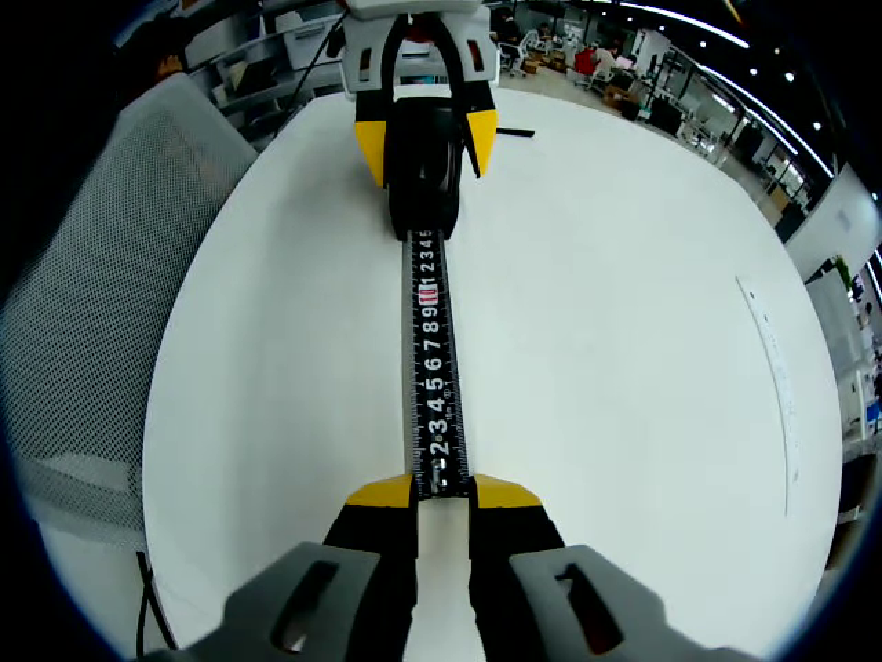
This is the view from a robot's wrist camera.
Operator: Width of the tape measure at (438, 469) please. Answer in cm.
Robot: 2.1 cm
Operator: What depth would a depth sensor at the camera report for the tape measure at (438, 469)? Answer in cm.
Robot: 11.7 cm
